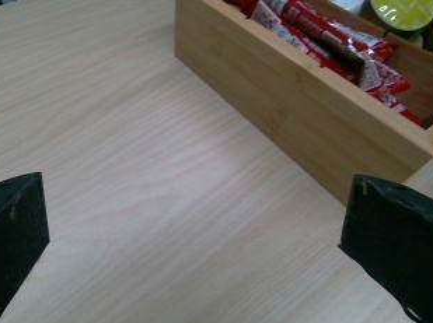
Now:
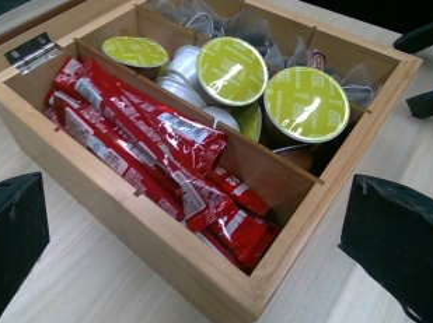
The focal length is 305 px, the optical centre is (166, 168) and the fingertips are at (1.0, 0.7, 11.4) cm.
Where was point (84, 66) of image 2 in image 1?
out of view
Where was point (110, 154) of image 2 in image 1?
[293, 40]
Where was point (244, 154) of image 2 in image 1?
[407, 65]
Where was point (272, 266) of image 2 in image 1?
out of view
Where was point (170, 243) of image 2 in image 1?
[354, 100]
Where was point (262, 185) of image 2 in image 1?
[415, 98]
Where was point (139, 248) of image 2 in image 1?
[291, 131]
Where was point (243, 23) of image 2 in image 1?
out of view
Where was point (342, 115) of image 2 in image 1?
out of view
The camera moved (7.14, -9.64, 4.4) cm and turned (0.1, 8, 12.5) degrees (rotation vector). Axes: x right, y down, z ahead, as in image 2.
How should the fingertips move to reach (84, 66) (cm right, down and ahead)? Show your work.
Match in image 1: out of view, so can't triangulate
Estimated depth ≈ 22.1 cm
Right of the camera = (x - centre x) * depth / focal length = (84 - 166) * 22.1 / 305 = -5.9 cm
Down from the camera = (y - centre y) * depth / focal length = (66 - 168) * 22.1 / 305 = -7.4 cm
From the fingertips = (right, down, depth) - fingertips = (-5.9, -7.4, 22.1) - (1.0, 0.7, 11.4) = (-6.9, -8.1, 10.7) cm
Is that point where the fingertips would close? no
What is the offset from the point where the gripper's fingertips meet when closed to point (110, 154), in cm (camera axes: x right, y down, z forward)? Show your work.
Match in image 1: (293, 40)
Lens distortion: small
Without the rotation = (293, 40) rotated by (-0.1, -8, -12.5) degrees = (217, 27)
Shift in y = 27 - 154 = -127 px
Pixels from centre = 27 - 168 = -141 px
Depth = (focal length * move down - pixels from centre * move ahead) / shift = (305 * (-9.64) - (-141) * 4.4) / (-127) = (-2940.2 - (-620.4)) / (-127) = -2319.8 / (-127) = 18.3 cm
Right of the camera = (x - centre x) * depth / focal length = (110 - 166) * 18.3 / 305 = -3.4 cm
Down from the camera = (y - centre y) * depth / focal length = (154 - 168) * 18.3 / 305 = -0.8 cm
From the fingertips = (right, down, depth) - fingertips = (-3.4, -0.8, 18.3) - (1.0, 0.7, 11.4) = (-4.4, -1.5, 6.9) cm
Is that point where the fingertips would close? no
